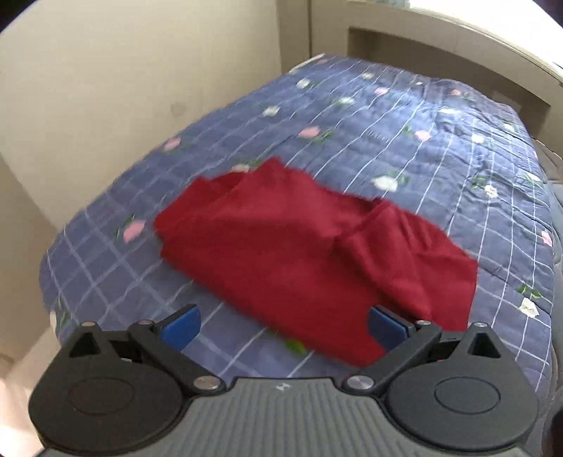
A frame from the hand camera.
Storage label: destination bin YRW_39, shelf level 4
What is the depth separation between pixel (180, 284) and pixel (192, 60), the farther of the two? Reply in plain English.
30.3 inches.
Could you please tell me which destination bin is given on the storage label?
The destination bin on the label is YRW_39.
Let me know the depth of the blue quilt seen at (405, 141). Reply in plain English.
Depth: 21.7 inches.
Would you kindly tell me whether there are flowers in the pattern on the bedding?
Yes, there are.
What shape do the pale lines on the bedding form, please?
A grid of squares
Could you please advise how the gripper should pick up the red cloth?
Pinch a raised fold of the cloth gently and lift it slowly so it doesn't drag the bedding along.
